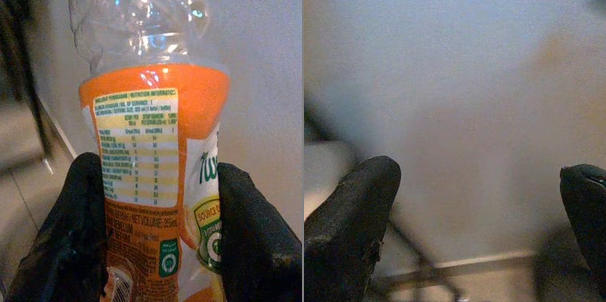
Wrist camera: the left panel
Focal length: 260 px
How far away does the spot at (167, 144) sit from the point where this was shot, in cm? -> 6.4cm.
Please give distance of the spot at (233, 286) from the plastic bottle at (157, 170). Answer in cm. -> 3.7cm.
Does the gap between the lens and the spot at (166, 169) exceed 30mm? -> Yes.
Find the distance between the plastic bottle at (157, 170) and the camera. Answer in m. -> 0.066m.
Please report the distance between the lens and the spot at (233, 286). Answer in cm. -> 6.9cm.
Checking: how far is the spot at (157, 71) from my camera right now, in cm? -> 6.2cm.
